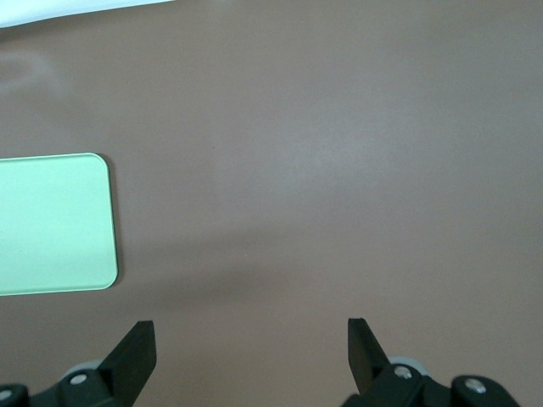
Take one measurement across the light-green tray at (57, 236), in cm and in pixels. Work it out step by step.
True span ≈ 26.5 cm
Opposite edges: (51, 156), (59, 290)
Span in pixels = √((59 − 51)² + (290 − 156)²) = 134 px
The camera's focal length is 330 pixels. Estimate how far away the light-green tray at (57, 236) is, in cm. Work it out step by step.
Depth = focal length × true span / span in pixels = 330 × 26.5 / 134 = 65.3 cm
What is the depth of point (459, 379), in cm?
9.7
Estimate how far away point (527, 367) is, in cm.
64.4
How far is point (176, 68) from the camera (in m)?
0.62
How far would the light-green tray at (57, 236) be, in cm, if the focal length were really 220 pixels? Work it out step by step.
Depth = focal length × true span / span in pixels = 220 × 26.5 / 134 = 43.5 cm
